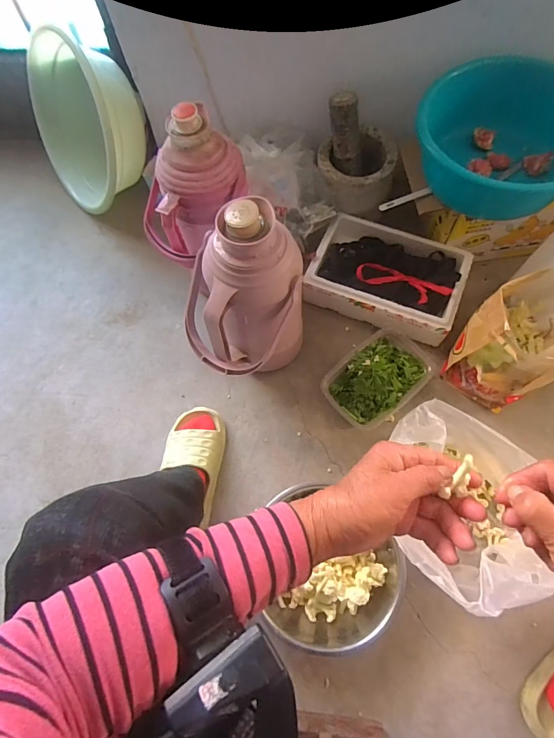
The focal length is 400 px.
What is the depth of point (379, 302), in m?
0.81
